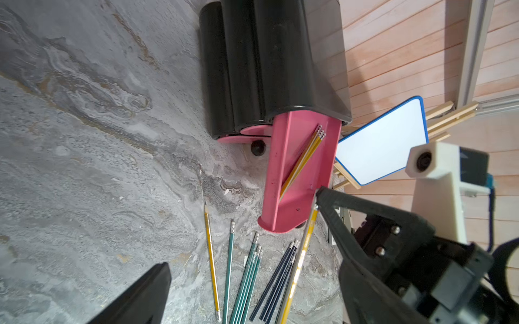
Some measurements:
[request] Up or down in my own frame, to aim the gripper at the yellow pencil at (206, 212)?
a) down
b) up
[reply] a)
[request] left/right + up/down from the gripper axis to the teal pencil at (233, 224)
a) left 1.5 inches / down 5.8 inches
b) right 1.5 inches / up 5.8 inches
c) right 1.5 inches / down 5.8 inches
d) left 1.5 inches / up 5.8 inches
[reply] a)
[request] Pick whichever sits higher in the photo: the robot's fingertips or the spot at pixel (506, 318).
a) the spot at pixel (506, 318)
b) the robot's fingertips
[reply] b)
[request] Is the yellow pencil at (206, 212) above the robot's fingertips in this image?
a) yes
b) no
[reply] a)
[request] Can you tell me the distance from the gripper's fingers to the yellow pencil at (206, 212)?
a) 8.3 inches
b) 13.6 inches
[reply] a)
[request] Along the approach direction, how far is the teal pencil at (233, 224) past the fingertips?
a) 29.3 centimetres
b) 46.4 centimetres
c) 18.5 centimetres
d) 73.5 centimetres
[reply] c)
